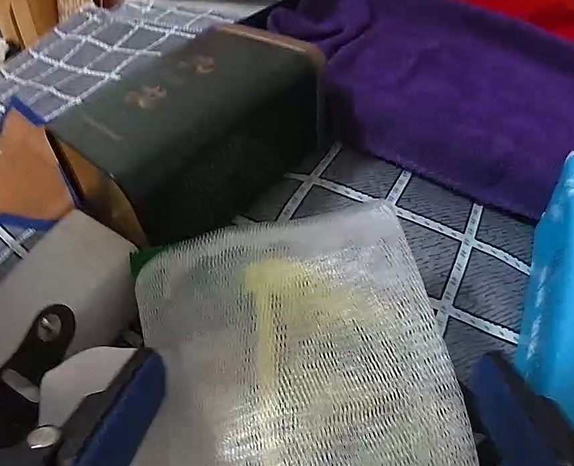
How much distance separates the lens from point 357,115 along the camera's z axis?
211 millimetres

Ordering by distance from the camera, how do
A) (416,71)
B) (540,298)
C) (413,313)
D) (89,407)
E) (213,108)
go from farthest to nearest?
1. (416,71)
2. (213,108)
3. (540,298)
4. (413,313)
5. (89,407)

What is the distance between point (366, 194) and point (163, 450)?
0.153m

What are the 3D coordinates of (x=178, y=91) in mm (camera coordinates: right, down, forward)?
(-47, -61, 167)

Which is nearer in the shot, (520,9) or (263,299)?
(263,299)

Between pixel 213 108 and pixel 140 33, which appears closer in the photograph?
pixel 213 108

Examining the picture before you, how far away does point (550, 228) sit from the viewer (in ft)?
0.497

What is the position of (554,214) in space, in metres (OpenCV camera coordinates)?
(0.114, -0.008, 0.149)

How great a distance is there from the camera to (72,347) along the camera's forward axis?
0.125 metres

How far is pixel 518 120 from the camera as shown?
9.39 inches

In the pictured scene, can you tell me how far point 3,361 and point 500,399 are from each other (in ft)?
0.528

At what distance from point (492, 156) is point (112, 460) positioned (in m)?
0.193

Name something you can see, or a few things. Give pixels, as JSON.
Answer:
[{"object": "white mesh bag", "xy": [310, 354]}]

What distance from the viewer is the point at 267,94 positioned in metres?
0.172

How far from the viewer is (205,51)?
0.192 metres

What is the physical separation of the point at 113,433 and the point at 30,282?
97 millimetres

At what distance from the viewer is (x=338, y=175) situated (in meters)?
0.217

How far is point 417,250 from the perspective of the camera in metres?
0.185
